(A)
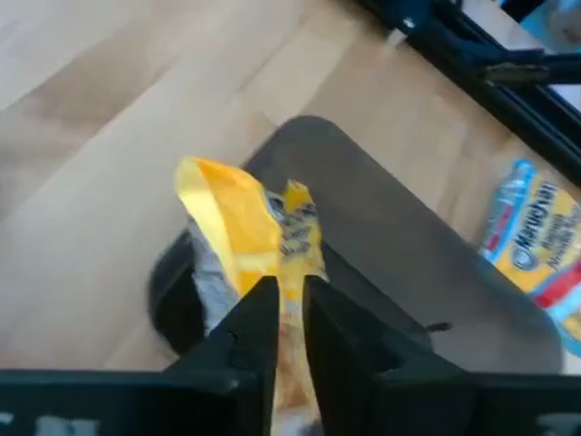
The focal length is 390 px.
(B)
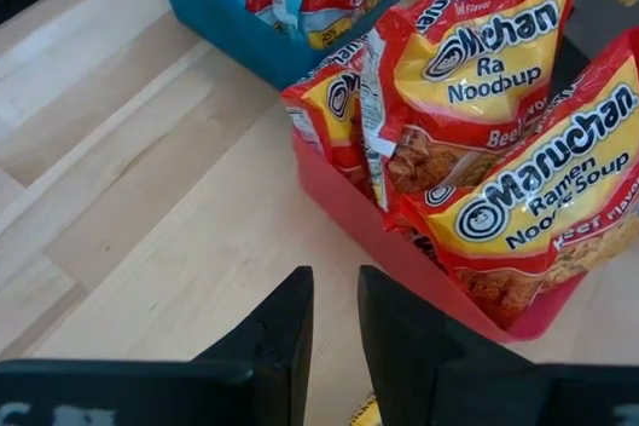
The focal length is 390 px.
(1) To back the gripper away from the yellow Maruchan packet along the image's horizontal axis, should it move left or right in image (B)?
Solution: left
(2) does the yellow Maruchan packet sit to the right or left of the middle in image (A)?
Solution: right
